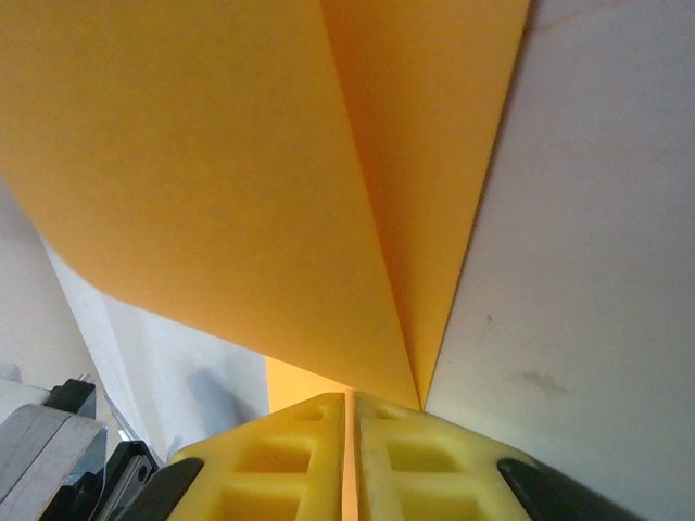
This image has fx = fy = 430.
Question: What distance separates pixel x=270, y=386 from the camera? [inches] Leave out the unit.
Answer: 5

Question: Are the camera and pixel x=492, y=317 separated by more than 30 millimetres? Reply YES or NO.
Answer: YES

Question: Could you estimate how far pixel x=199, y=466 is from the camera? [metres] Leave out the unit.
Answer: 0.06

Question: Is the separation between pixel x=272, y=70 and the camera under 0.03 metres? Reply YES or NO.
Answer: NO

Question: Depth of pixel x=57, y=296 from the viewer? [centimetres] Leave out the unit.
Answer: 63

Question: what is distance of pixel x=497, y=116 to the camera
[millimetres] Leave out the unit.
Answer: 49

